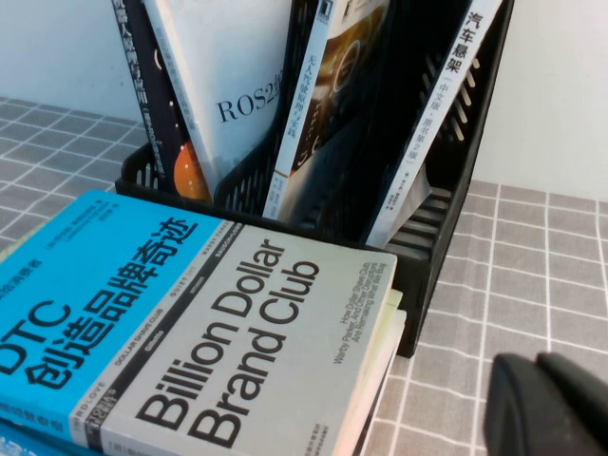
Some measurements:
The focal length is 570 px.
Which sits further from the lens, the table near x=531, y=276 or point x=220, y=334?

the table near x=531, y=276

Which has more distance from the camera: point x=128, y=169 or point x=544, y=128?

point x=544, y=128

what is distance of point x=123, y=382 to the camera
Use millimetres.

290 millimeters

If I'm looking through this camera, how far away is point x=498, y=225 (millimetres)?

561 millimeters

the depth at point x=542, y=169 (millimetres)?

594 millimeters

In this image, is point x=18, y=190 over 1100 millimeters away from the camera?

no

